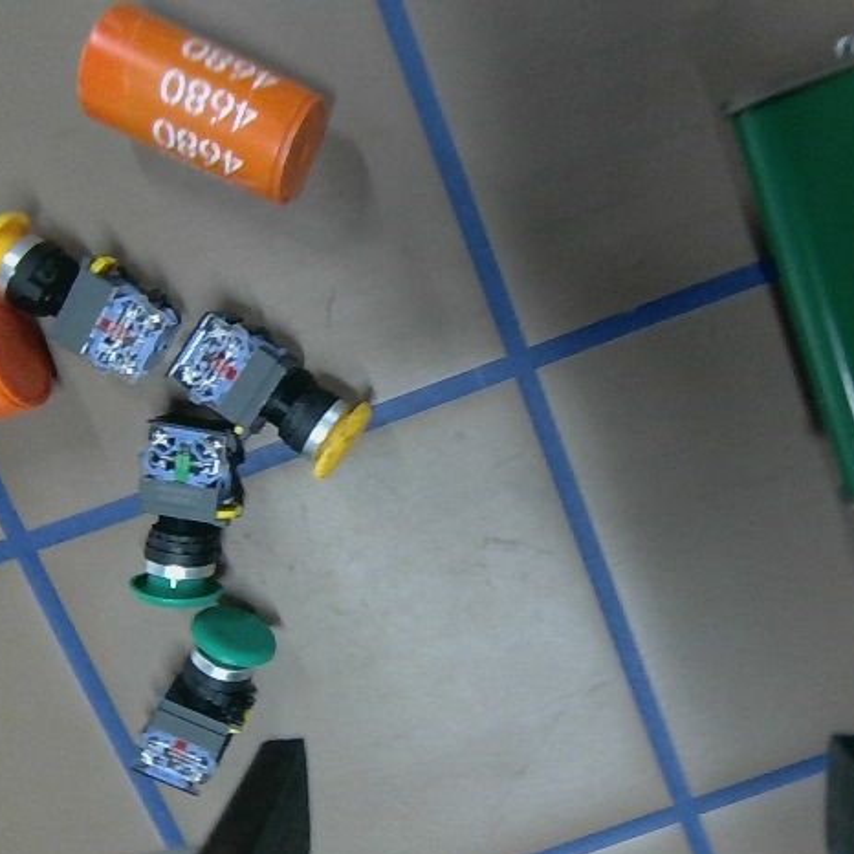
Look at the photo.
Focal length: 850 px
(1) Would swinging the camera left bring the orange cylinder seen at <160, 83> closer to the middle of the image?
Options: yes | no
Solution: yes
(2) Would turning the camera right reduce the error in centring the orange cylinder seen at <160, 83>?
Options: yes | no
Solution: no
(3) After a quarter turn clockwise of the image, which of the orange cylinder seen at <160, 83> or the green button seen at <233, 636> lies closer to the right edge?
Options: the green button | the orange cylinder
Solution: the orange cylinder
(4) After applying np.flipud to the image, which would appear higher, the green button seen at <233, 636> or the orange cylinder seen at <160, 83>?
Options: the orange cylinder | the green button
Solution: the green button
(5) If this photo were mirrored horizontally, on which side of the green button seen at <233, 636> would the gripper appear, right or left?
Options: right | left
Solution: left
